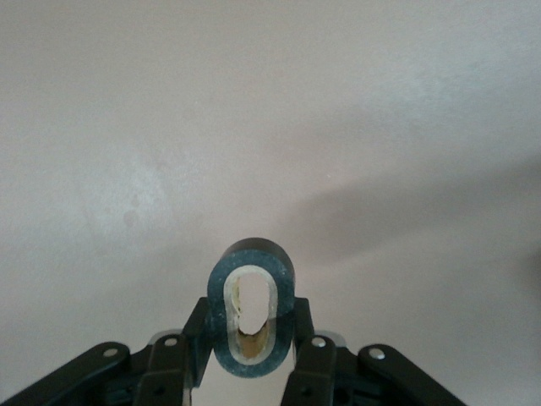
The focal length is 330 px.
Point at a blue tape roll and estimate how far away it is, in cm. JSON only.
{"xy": [247, 355], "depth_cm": 14.7}
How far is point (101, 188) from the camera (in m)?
0.275
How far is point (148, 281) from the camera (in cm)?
28.6
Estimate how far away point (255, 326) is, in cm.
29.0
